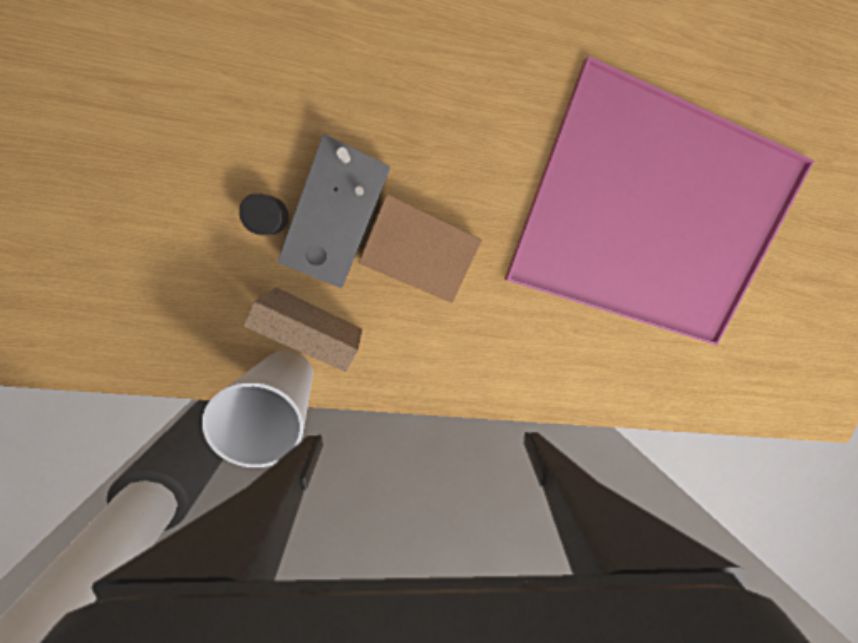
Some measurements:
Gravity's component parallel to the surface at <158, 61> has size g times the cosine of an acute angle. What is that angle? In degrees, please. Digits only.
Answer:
90
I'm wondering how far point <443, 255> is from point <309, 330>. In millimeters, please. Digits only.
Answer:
156
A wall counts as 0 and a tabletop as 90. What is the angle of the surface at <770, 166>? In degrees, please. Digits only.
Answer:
90
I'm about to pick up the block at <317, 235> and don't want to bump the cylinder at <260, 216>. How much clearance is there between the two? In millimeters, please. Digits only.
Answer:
9
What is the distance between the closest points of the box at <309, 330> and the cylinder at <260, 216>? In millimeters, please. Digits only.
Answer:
56
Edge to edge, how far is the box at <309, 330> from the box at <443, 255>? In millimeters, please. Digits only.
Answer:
70
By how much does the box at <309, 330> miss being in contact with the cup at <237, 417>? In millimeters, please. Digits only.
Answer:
26
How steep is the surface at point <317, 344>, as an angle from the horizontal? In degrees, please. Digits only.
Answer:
1
